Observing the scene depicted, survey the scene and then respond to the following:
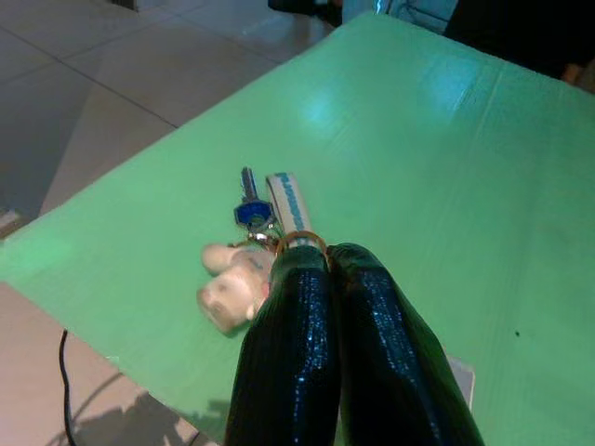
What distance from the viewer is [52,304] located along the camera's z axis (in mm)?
134

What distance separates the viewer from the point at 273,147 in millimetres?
215

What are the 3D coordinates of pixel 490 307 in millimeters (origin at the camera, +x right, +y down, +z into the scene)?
(87, 38, 172)

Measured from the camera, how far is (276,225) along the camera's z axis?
174mm

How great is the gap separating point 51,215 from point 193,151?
7.3cm

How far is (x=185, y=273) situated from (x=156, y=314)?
2.0 cm

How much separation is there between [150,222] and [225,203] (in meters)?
0.04

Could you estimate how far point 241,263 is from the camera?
14.7 cm

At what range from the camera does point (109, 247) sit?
0.506ft

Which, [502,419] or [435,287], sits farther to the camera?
[435,287]

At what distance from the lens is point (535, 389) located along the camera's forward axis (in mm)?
150

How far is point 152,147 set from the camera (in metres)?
0.20

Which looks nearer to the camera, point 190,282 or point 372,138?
point 190,282

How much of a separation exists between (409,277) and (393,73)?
0.666 feet

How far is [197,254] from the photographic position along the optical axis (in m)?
0.16

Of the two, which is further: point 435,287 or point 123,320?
point 435,287

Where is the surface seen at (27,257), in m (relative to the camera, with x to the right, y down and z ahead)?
(-0.106, 0.013, 0.144)

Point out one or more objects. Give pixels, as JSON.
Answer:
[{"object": "key ring", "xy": [297, 234]}]
